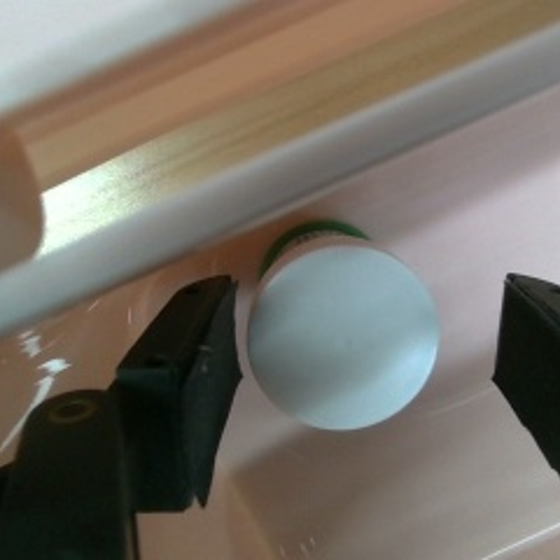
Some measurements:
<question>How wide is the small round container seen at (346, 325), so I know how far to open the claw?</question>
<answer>3.4 centimetres</answer>
